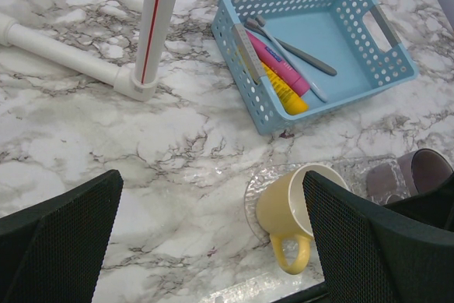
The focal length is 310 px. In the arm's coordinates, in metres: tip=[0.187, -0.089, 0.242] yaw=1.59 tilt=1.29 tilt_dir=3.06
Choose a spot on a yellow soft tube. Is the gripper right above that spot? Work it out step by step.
Yellow soft tube: at (295, 106)
Going straight down, the gripper lands at: (151, 229)
Offset right in the image ~ 0.186 m
Offset up in the image ~ 0.179 m
Image right, in the arm's axes = (cos(yaw), sin(yaw)) = (cos(1.59), sin(1.59)) = (-0.019, 1.000)
Image up, in the arm's axes = (-sin(yaw), cos(yaw)) = (-1.000, -0.019)
Move = offset right * image right + offset up * image up = 0.186 * (-0.019, 1.000) + 0.179 * (-1.000, -0.019) = (-0.183, 0.183) m
New position = tip + move = (0.187, -0.089) + (-0.183, 0.183) = (0.004, 0.094) m
Length of the move = sqrt((-0.183)**2 + 0.183**2) = 0.259 m
Lined up (within 0.02 m)? 0.259 >= 0.02, so no
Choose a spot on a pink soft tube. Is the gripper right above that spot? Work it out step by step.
Pink soft tube: at (267, 55)
Going straight down, the gripper lands at: (151, 229)
Offset right in the image ~ 0.144 m
Offset up in the image ~ 0.257 m
Image right, in the arm's axes = (cos(yaw), sin(yaw)) = (cos(1.59), sin(1.59)) = (-0.019, 1.000)
Image up, in the arm's axes = (-sin(yaw), cos(yaw)) = (-1.000, -0.019)
Move = offset right * image right + offset up * image up = 0.144 * (-0.019, 1.000) + 0.257 * (-1.000, -0.019) = (-0.260, 0.139) m
New position = tip + move = (0.187, -0.089) + (-0.260, 0.139) = (-0.073, 0.050) m
Length of the move = sqrt((-0.260)**2 + 0.139**2) = 0.295 m
Lined up (within 0.02 m)? 0.295 >= 0.02, so no
